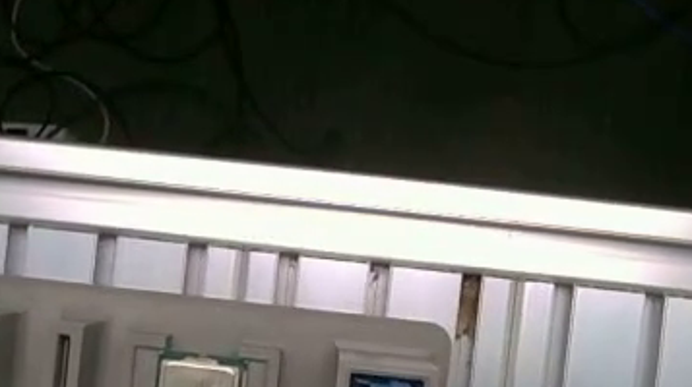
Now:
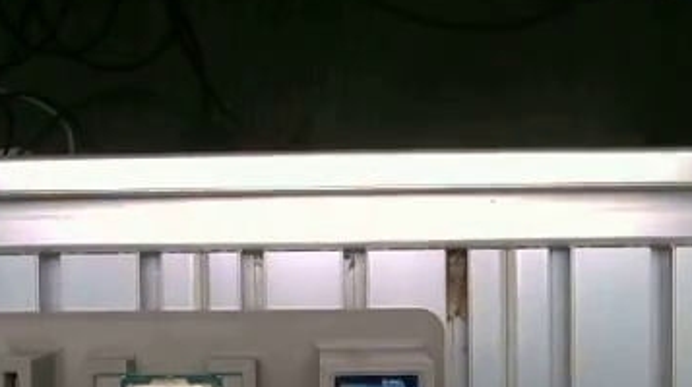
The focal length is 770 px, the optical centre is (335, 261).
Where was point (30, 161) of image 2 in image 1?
[97, 148]
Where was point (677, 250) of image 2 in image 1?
[669, 300]
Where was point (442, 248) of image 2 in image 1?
[460, 272]
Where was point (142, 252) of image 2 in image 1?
[191, 243]
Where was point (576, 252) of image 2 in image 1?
[579, 291]
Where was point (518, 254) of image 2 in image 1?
[527, 286]
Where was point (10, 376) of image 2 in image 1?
[63, 338]
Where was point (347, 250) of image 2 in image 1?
[374, 264]
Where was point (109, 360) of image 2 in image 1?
[150, 335]
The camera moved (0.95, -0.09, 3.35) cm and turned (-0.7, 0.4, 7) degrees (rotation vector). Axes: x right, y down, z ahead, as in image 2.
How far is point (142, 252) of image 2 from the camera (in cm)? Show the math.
Same point in image 1: (191, 243)
Lens distortion: small
Without the rotation = (191, 243) rotated by (0.7, -0.4, -7) degrees = (184, 252)
Parallax in x = 184 - 142 = 42 px
Pixels from centre = 184 - 335 = -151 px
Depth = (focal length * move right - pixels from centre * move ahead) / parallax = (770 * 0.95 - (-151) * 3.35) / 42 = (731.5 - (-505.85)) / 42 = 1237.35 / 42 = 29.5 cm
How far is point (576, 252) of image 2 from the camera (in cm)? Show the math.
Same point in image 1: (579, 291)
Lens distortion: small
Without the rotation = (579, 291) rotated by (0.7, -0.4, -7) degrees = (574, 252)
Parallax in x = 574 - 576 = -2 px, too small to triangulate
Depth: about 29.8 cm
